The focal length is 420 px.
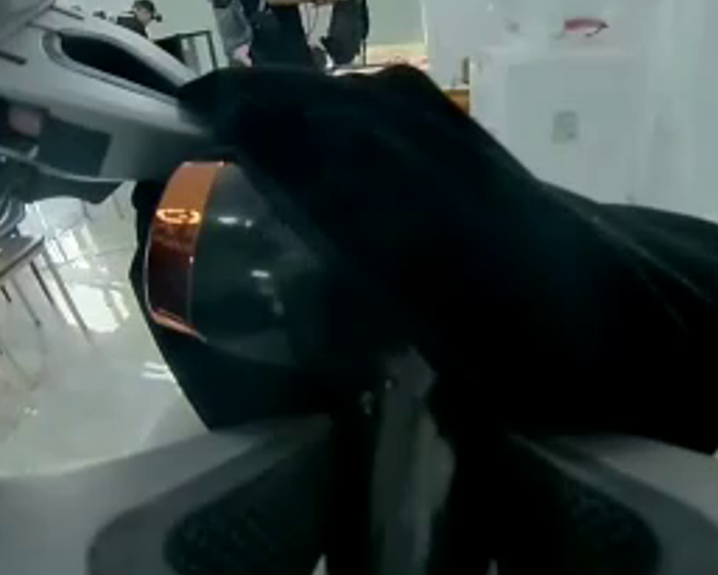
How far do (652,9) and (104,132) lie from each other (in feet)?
3.420

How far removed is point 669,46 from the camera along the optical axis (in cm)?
64.6

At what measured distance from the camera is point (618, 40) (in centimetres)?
62.3

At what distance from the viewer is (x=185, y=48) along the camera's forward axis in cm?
346.0

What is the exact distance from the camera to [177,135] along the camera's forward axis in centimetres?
14.0

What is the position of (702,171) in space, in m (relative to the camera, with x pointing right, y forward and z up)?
(0.611, 0.586, 0.185)

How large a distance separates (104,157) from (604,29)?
0.850m

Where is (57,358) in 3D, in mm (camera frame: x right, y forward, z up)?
(-1358, 1746, -363)

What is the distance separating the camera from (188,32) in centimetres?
385.7

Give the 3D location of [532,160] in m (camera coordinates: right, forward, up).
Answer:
(0.330, 0.730, 0.236)

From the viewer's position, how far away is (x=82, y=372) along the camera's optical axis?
1650mm

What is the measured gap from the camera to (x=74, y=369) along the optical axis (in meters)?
1.671

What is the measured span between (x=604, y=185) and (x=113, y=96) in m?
0.857

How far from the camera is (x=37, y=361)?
175.2 cm

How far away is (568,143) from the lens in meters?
0.702

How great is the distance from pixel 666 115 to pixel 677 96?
7.7cm
